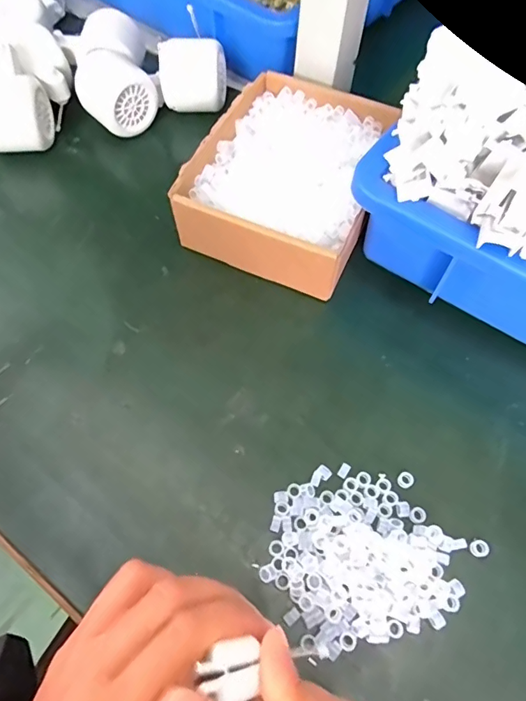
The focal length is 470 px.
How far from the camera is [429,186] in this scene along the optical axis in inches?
11.38

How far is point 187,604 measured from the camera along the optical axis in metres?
0.190

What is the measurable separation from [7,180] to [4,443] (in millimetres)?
255

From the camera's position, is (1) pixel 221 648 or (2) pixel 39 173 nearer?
(1) pixel 221 648

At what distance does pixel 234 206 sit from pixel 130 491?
0.215 m

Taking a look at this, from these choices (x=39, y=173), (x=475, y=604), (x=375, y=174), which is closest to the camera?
(x=475, y=604)

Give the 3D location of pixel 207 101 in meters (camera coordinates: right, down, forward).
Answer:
(-0.051, -0.228, 0.432)

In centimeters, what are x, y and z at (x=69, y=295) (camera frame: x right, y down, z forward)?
(-14.4, -4.1, 35.0)

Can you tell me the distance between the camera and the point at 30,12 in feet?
1.455

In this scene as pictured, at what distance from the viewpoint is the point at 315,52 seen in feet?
1.272

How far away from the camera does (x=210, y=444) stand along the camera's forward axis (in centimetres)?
30.3

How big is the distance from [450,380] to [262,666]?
225 millimetres

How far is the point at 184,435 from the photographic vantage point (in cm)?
30.6

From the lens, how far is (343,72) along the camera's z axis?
40.2 cm

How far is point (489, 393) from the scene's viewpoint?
0.327 meters

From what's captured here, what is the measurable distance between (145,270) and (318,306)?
0.452ft

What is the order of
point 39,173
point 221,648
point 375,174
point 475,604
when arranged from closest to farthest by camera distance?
point 221,648 < point 475,604 < point 375,174 < point 39,173

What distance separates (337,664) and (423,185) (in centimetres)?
27.6

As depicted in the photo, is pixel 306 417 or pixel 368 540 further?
pixel 306 417

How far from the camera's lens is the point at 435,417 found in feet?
1.035

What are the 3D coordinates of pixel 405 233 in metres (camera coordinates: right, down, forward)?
(0.097, -0.080, 0.321)

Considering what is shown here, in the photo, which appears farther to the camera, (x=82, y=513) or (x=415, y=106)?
(x=415, y=106)
